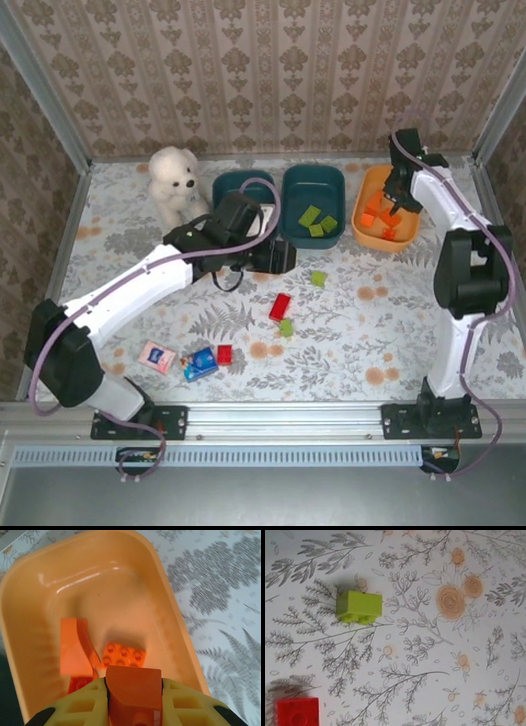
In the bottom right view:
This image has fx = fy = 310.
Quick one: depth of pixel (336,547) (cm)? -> 29.2 cm.
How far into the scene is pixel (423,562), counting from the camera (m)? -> 0.340 m.
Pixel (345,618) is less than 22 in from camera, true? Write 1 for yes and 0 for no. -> 1
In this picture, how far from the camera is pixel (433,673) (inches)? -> 13.0 in.
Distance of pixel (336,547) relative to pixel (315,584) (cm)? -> 4.3 cm.
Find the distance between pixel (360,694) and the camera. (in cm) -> 28.6 cm.
